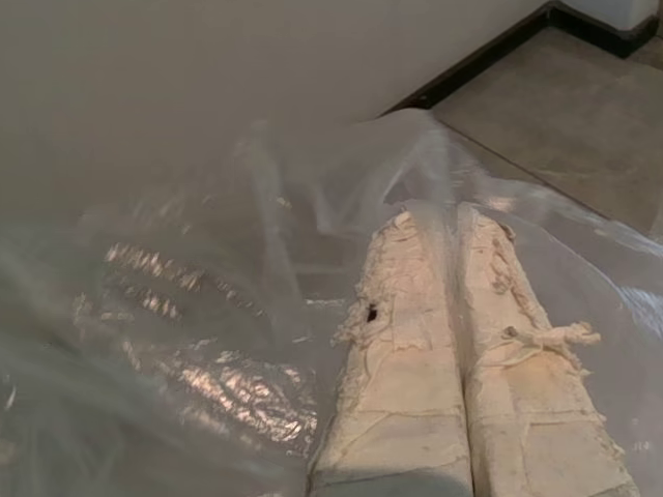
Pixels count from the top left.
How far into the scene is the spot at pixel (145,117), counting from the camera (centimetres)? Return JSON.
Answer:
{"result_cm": 84.3}
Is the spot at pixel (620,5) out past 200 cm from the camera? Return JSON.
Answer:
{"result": false}
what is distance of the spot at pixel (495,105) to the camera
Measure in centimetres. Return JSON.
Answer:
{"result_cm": 121.7}
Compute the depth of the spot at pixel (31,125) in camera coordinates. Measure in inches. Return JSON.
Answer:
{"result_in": 29.6}
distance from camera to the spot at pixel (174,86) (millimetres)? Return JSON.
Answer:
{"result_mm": 847}
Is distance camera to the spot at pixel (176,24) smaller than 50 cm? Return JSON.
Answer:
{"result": false}
